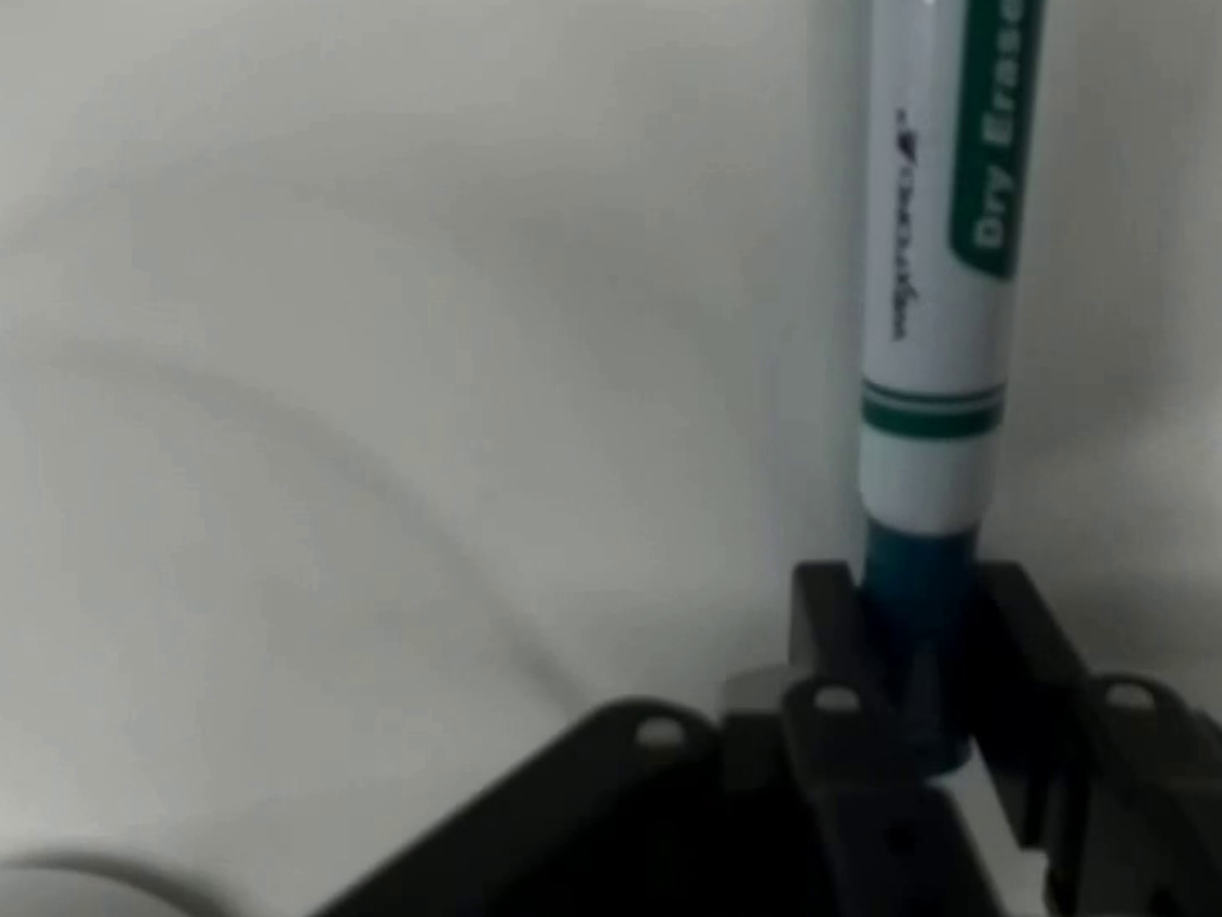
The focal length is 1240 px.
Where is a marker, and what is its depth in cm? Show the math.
Pixel: (967, 127)
Opposite edges: (864, 325), (1007, 333)
Size in pixels = sqrt((1007 - 864)^2 + (333 - 325)^2) = 143 px
True size: about 1.5 cm
Depth = focal length * true size / size in pixels = 1240 * 1.5 / 143 = 13.0 cm
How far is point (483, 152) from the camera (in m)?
0.157
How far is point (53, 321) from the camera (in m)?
0.168
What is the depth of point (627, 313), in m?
0.163
